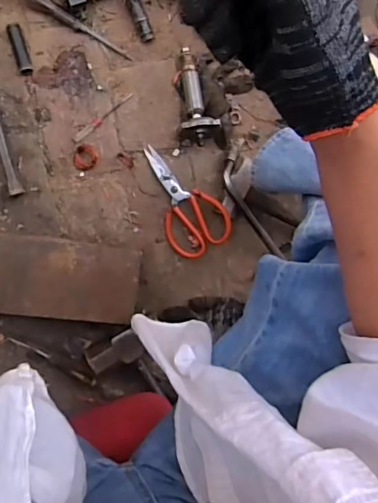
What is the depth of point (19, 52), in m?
0.731
